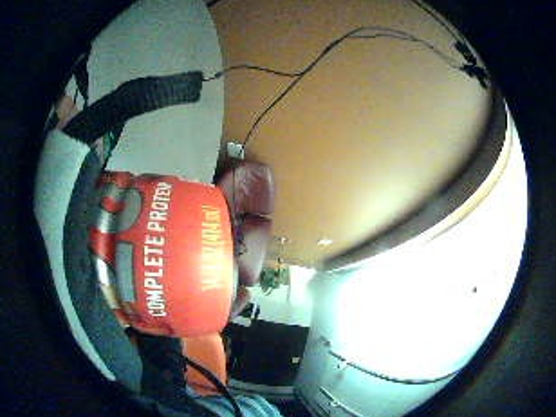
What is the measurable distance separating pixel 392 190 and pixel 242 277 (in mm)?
1401

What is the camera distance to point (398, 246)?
115.8cm

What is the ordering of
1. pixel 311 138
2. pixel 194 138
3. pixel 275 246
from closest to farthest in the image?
1. pixel 194 138
2. pixel 311 138
3. pixel 275 246

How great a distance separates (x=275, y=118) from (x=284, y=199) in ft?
2.194

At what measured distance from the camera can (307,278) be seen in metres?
3.771

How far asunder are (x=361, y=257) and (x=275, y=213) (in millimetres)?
1447

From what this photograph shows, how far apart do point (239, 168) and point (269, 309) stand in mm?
4786

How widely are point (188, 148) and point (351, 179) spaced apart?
0.924 metres

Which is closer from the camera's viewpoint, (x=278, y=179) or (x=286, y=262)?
(x=278, y=179)

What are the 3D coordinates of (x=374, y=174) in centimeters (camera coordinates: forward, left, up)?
(76.5, -64.0, 22.3)

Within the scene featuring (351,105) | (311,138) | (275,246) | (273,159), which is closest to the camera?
(351,105)

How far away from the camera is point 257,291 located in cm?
424.7

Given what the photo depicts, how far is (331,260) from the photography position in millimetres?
2449

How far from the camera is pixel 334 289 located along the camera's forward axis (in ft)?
9.672

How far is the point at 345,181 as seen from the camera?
0.872 metres

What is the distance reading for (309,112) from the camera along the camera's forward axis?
56.2 centimetres

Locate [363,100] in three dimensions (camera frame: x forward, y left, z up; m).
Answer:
(0.440, -0.395, 0.495)

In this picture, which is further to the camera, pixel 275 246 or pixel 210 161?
pixel 275 246

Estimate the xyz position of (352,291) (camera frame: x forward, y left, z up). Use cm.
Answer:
(242.3, -160.6, -180.9)

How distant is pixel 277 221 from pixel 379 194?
3.373 feet

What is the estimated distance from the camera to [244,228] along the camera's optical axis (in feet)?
3.822

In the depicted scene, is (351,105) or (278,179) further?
(278,179)

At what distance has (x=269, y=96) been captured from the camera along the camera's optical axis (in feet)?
1.742
